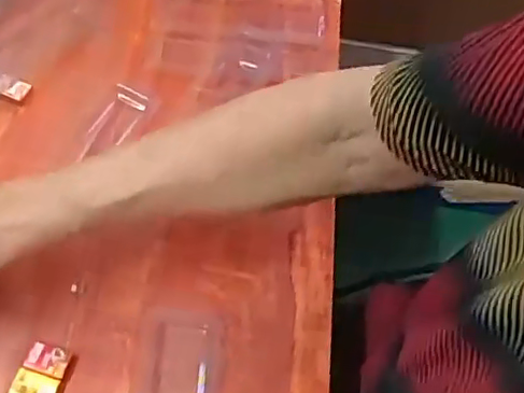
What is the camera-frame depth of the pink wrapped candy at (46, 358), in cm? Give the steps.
Edges: (27, 352), (68, 367)
Actual size across the view ≈ 2.6 cm
Size in pixels = √((68 - 27)² + (367 - 352)²) = 44 px
Focal length ≈ 650 px
Depth = focal length · actual size / size in pixels = 650 · 2.6 / 44 = 38.4 cm
